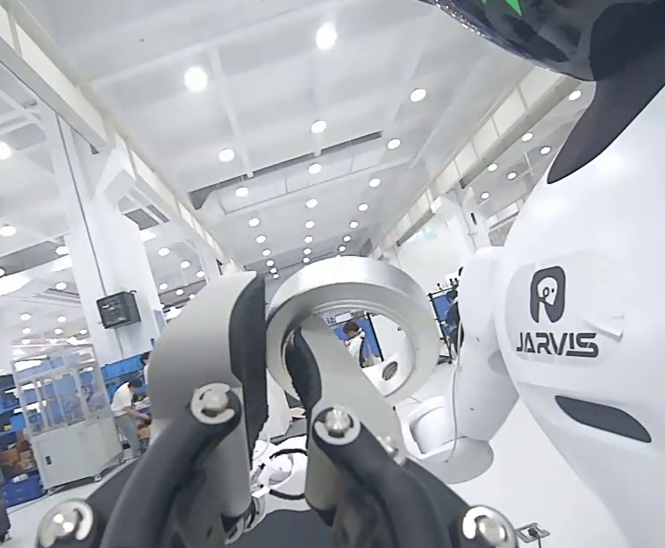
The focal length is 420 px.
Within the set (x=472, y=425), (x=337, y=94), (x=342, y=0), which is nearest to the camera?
(x=472, y=425)

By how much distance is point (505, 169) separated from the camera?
855.8 cm

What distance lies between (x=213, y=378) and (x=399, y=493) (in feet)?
0.15

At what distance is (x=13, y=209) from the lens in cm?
577.6

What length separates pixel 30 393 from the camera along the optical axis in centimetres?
534.4

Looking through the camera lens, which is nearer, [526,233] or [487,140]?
[526,233]

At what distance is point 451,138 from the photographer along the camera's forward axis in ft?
27.83

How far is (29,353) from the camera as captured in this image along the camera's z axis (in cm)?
642.6

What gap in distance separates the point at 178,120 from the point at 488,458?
20.510 feet

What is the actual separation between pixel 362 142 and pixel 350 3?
3.02 meters

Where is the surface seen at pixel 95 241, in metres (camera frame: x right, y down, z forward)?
(-3.208, -0.464, 5.375)

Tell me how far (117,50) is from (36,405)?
479.8 centimetres

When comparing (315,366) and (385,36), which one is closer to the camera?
(315,366)

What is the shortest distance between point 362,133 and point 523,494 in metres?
6.43

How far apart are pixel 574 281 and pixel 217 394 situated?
0.710 feet

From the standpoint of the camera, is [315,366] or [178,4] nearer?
[315,366]

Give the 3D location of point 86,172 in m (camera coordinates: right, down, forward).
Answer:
(-3.253, -1.376, 5.298)

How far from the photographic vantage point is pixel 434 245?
346.27 inches

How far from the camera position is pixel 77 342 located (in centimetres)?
661.1

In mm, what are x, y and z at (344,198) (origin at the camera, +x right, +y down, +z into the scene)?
(223, -1497, 8704)

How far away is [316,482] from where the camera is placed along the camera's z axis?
0.09 metres

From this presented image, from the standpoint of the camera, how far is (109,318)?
566.4 cm

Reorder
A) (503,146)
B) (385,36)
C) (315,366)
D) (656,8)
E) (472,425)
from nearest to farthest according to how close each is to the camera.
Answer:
(315,366), (656,8), (472,425), (385,36), (503,146)
